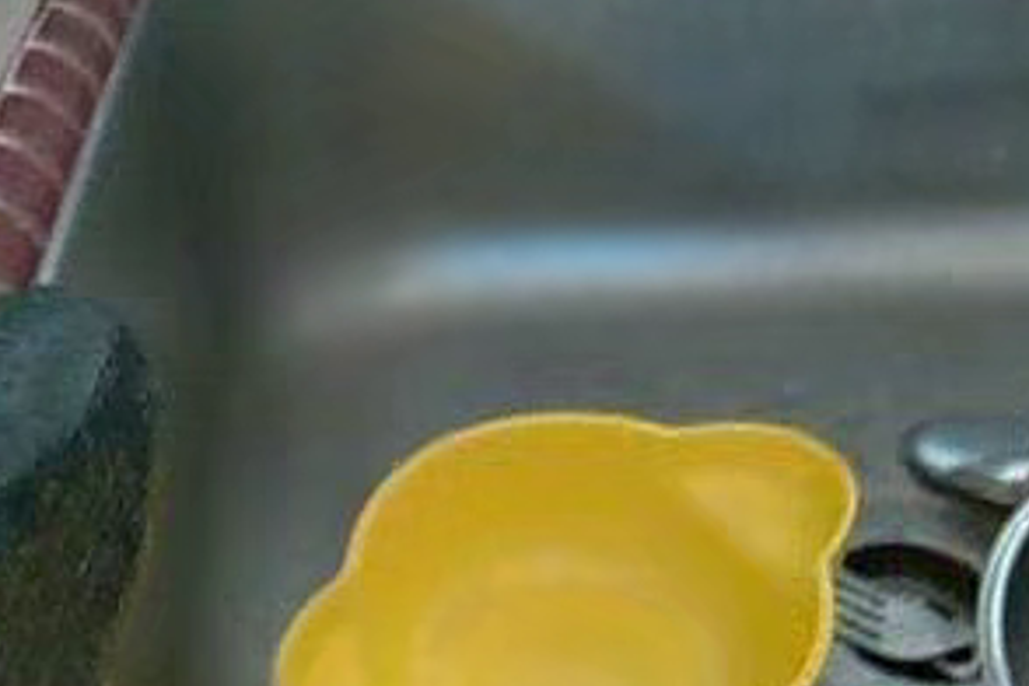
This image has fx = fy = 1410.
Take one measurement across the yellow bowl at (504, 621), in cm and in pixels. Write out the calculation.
Real span ≈ 11.0 cm
Endpoints: (303, 607), (830, 646)
Span in pixels = √((830 − 303)² + (646 − 607)²) = 528 px
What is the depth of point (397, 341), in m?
0.44
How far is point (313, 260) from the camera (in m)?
0.42
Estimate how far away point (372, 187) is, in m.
0.43
